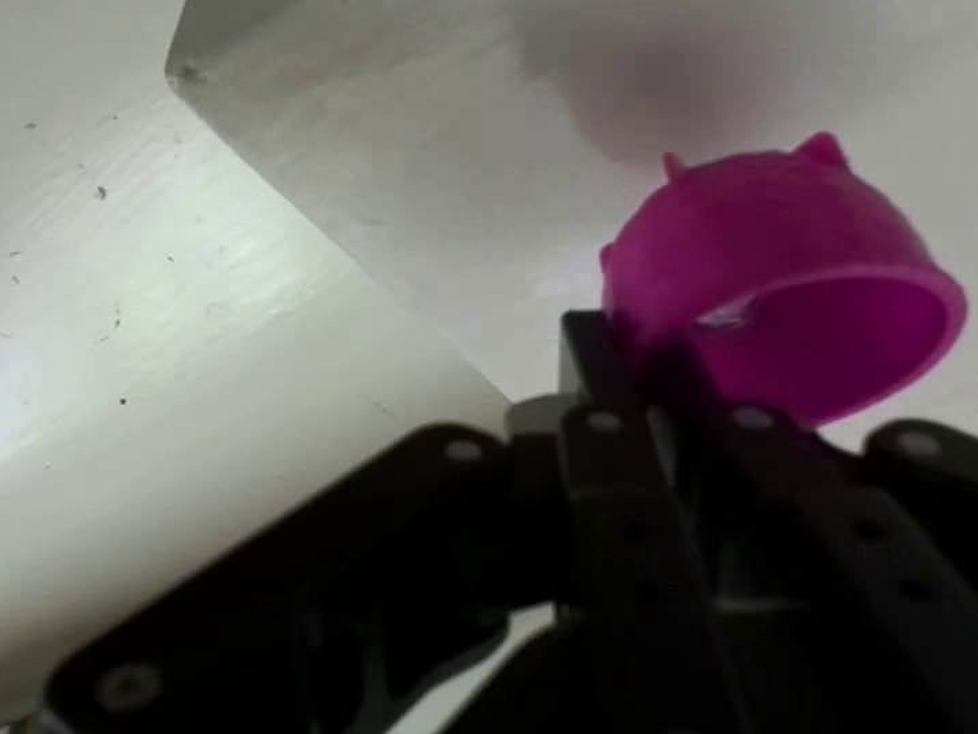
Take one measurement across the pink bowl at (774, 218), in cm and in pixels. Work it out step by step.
Real size: about 5.7 cm
Opposite edges: (665, 172), (873, 404)
Size in pixels = sqrt((873 - 665)^2 + (404 - 172)^2) = 312 px
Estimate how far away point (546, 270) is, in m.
0.22
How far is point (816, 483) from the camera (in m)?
0.11
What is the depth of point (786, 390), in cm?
18.7
